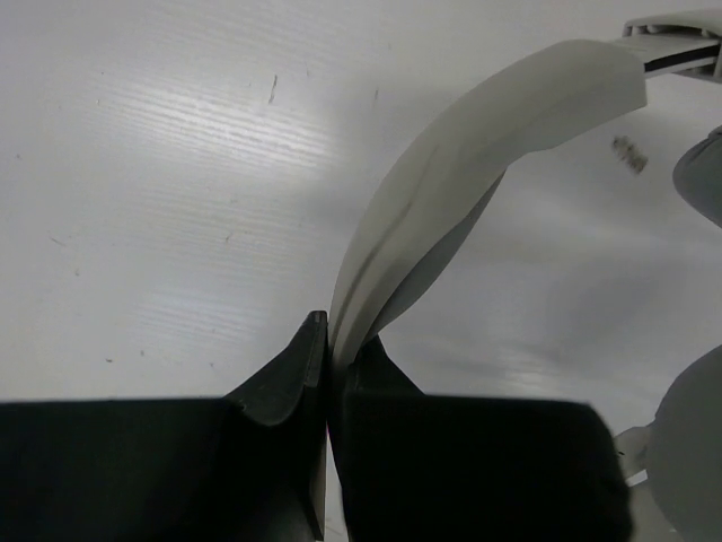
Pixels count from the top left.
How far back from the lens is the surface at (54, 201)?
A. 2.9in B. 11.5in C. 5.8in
B
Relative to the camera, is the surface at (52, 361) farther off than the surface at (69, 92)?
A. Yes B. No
A
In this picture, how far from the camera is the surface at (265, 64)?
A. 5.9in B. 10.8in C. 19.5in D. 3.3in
B
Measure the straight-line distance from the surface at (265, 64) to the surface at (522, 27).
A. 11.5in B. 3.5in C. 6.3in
C
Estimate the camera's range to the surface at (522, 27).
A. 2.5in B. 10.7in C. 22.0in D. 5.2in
B
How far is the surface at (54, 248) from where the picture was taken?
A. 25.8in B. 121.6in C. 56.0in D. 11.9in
D
